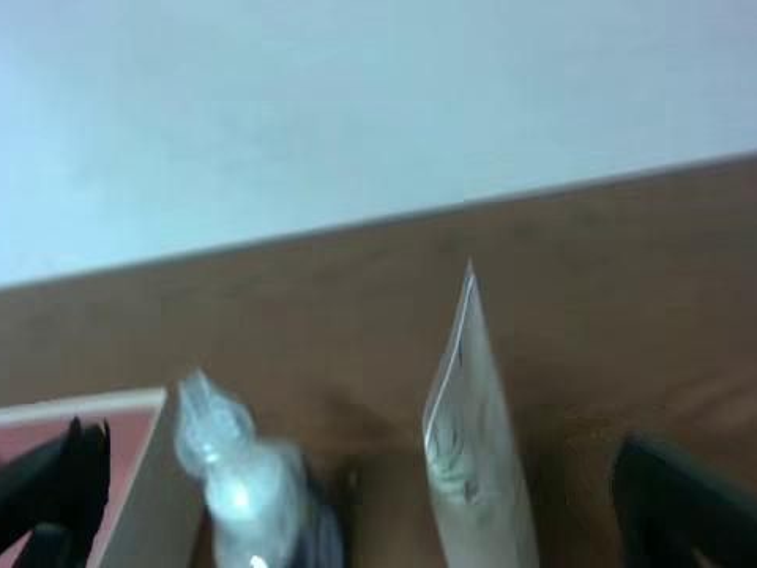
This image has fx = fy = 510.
to point at the bottle at x=276, y=530 how must the gripper move in left right and up down
1. 4.1 cm right, then 14.5 cm down 2. 4.1 cm left, then 14.5 cm down 3. 4.1 cm right, then 14.5 cm up 4. 4.1 cm left, then 14.5 cm up
=> 2
How far must you still advance to be level with the bottle at x=276, y=530?
1. 5.2 cm 2. 21.8 cm 3. 10.6 cm
=> 3
